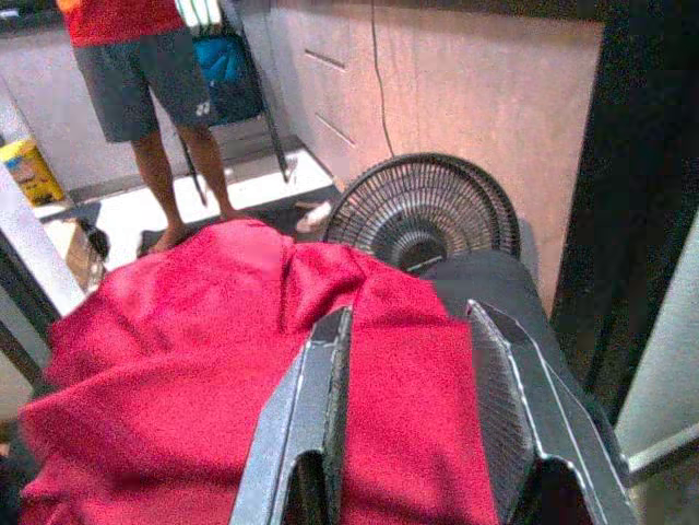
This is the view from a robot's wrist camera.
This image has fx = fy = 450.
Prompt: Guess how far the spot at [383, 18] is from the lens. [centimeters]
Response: 101.4

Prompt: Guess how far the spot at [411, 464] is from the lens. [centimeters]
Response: 15.3

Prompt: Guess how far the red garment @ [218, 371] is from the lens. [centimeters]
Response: 17.6

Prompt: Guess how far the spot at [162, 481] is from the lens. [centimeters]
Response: 15.9

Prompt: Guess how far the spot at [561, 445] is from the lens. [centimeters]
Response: 6.8

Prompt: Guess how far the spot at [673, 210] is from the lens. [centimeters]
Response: 48.9

